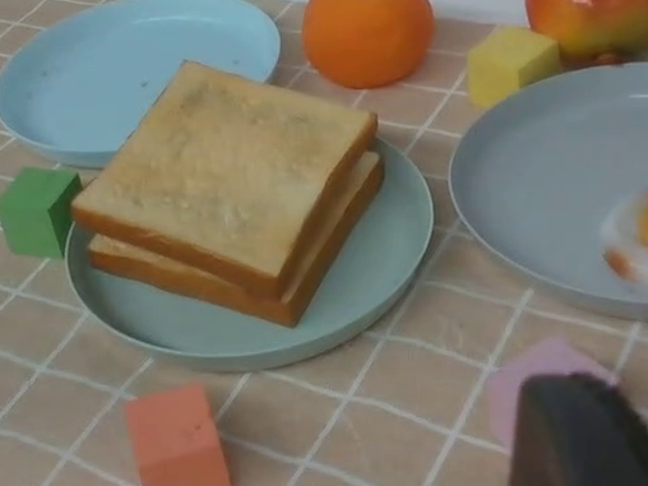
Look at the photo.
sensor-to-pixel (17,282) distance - 60.2 centimetres
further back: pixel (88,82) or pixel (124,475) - pixel (88,82)
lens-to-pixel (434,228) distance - 59.6 centimetres
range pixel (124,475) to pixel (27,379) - 8.2 centimetres
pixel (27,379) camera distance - 54.5 centimetres
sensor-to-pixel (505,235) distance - 57.9 centimetres
